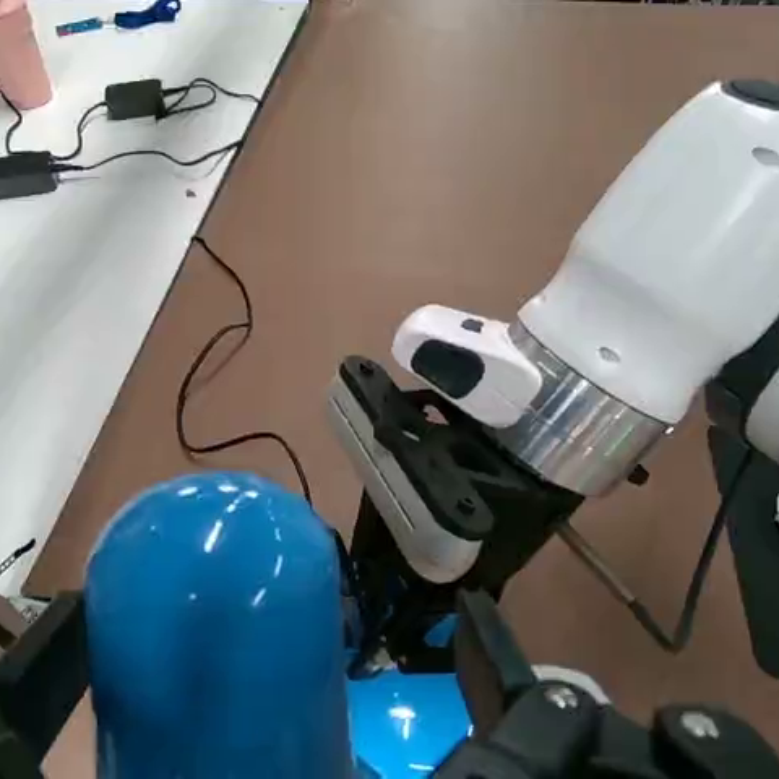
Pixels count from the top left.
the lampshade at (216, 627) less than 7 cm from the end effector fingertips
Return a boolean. true
